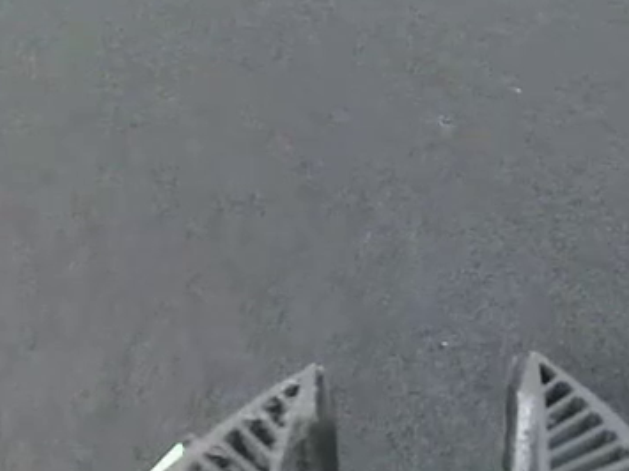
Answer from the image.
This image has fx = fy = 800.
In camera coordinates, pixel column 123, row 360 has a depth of 25 cm.
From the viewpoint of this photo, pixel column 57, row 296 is 27 cm away.
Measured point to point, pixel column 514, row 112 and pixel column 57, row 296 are 16 cm apart.
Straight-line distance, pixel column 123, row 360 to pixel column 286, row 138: 9 cm.
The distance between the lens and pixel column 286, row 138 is 28 cm.
